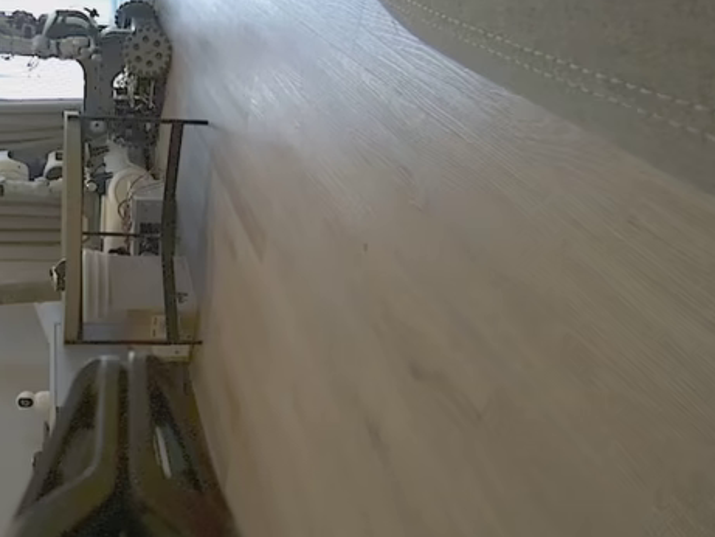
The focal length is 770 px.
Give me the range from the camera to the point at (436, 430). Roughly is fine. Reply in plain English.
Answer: I'd estimate 1.1 meters.
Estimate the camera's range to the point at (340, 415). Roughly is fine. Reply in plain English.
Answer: Roughly 1.4 meters from the viewpoint.
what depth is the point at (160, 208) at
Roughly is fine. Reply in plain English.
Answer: I'd say 2.9 meters.
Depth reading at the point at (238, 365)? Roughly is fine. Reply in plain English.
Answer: 2.1 meters.
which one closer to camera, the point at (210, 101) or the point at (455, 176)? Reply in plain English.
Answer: The point at (455, 176).
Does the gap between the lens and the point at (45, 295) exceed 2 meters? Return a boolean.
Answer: True
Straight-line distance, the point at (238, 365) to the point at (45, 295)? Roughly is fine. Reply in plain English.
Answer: My estimate is 1.3 meters.
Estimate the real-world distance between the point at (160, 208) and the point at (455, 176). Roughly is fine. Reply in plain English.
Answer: Somewhere around 2.1 meters.
